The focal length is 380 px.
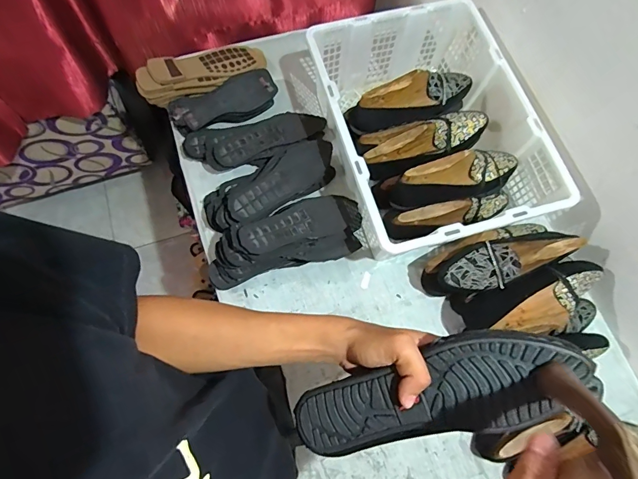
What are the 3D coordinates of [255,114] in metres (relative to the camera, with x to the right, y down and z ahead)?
(-0.138, -0.269, 0.825)

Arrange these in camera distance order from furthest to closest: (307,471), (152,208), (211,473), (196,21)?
(152,208), (196,21), (307,471), (211,473)

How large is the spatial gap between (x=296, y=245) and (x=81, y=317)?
44.4 cm

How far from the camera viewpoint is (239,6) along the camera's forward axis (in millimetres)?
907

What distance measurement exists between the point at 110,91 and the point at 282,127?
2.037ft

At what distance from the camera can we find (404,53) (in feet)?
2.817

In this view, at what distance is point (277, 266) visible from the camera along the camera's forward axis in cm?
73.6

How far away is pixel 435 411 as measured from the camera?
33.3 cm

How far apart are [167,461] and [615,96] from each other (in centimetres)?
74.1

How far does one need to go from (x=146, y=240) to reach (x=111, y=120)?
521 millimetres

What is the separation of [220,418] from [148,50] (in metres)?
0.991

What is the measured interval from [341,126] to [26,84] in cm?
78.0

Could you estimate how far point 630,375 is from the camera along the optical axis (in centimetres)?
72.4

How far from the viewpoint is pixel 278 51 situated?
2.948 ft

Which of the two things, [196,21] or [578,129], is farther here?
[196,21]

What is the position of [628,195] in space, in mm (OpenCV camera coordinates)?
(492, -70, 640)

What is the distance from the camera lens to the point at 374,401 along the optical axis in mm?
347

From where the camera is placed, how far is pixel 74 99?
0.935 metres

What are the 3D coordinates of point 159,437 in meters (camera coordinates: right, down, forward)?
(-0.107, 0.132, 0.252)

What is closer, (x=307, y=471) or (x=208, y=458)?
(x=208, y=458)

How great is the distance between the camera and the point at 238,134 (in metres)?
0.787

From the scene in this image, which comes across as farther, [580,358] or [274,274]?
[274,274]

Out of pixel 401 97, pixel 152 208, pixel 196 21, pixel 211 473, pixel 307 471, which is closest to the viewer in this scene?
pixel 211 473
